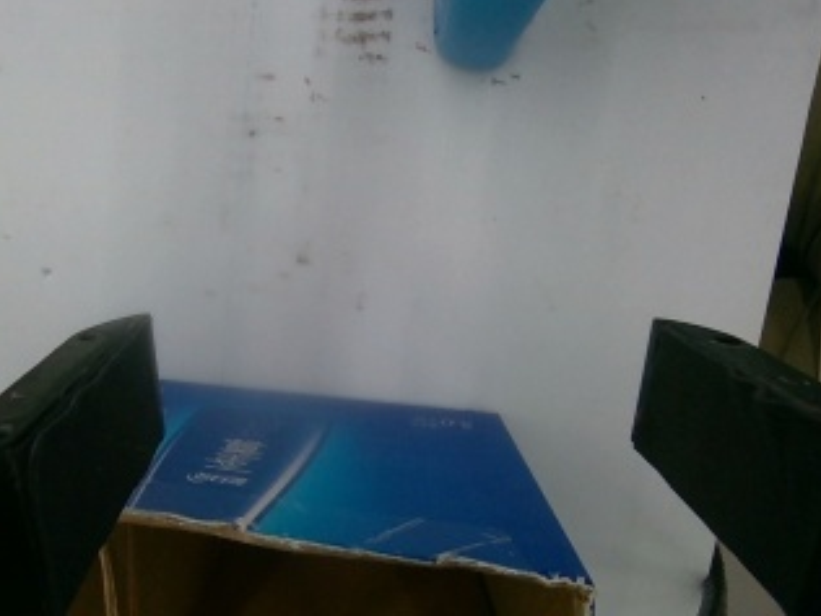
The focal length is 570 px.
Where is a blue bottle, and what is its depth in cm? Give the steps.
Pixel: (468, 32)
Edges: (435, 31), (523, 31)
Size in pixels = 523 - 435 = 88 px
Real size ~ 4.3 cm
Distance from the camera = focal length * real size / size in pixels = 570 * 4.3 / 88 = 27.9 cm
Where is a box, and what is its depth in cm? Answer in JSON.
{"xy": [323, 505], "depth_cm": 19.3}
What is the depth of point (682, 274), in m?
0.31
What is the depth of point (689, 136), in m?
0.30
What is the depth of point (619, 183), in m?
0.30
